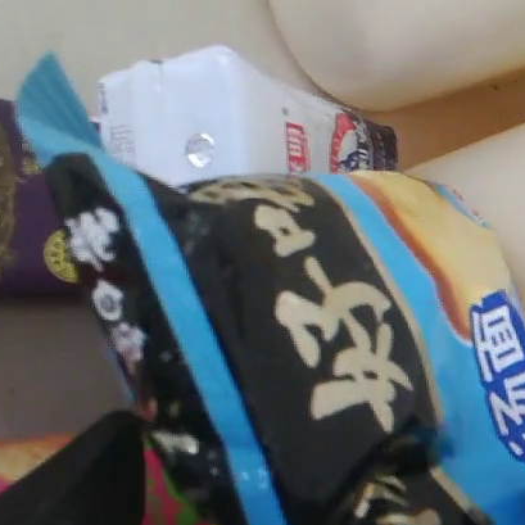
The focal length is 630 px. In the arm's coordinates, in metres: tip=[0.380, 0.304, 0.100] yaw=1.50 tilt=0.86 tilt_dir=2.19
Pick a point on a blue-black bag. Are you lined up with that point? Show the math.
Blue-black bag: at (327, 360)
Going straight down, the gripper lands at: (348, 451)
Error right in the picture: about -0.024 m
Error up in the picture: about 0.015 m
Picture right, in the arm's axes = (cos(yaw), sin(yaw)) = (cos(1.50), sin(1.50)) = (0.071, 0.997)
Picture up, in the arm's axes = (-sin(yaw), cos(yaw)) = (-0.997, 0.071)
Move = error right * picture right + error up * picture up = -0.024 * (0.071, 0.997) + 0.015 * (-0.997, 0.071) = (-0.017, -0.023) m
Goal = tip + move = (0.380, 0.304) + (-0.017, -0.023) = (0.363, 0.281) m
Distance to move = sqrt((-0.017)^2 + (-0.023)^2) = 0.029 m
Lined up (within 0.02 m)? 0.029 >= 0.02, so no
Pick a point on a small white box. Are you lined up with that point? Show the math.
Small white box: at (199, 116)
Going straight down, the gripper lands at: (348, 451)
Error right in the picture: about -0.016 m
Error up in the picture: about 0.072 m
Picture right, in the arm's axes = (cos(yaw), sin(yaw)) = (cos(1.50), sin(1.50)) = (0.071, 0.997)
Picture up, in the arm's axes = (-sin(yaw), cos(yaw)) = (-0.997, 0.071)
Move = error right * picture right + error up * picture up = -0.016 * (0.071, 0.997) + 0.072 * (-0.997, 0.071) = (-0.073, -0.011) m
Goal = tip + move = (0.380, 0.304) + (-0.073, -0.011) = (0.307, 0.293) m
Distance to move = sqrt((-0.073)^2 + (-0.011)^2) = 0.074 m
Lined up (within 0.02 m)? 0.074 >= 0.02, so no
